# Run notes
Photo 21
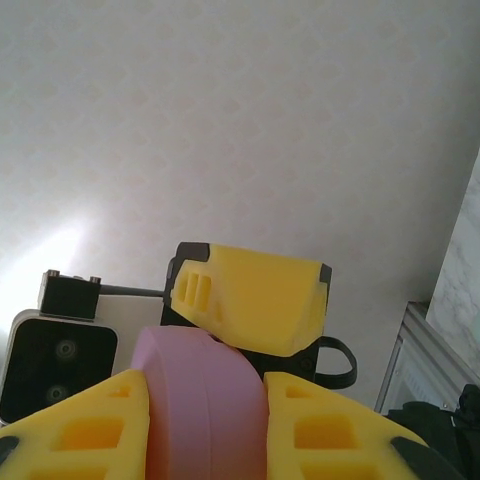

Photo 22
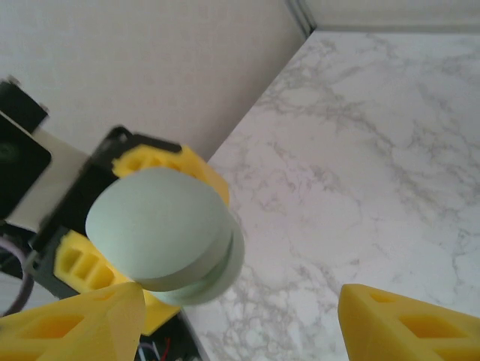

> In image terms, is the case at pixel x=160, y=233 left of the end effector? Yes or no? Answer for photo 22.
yes
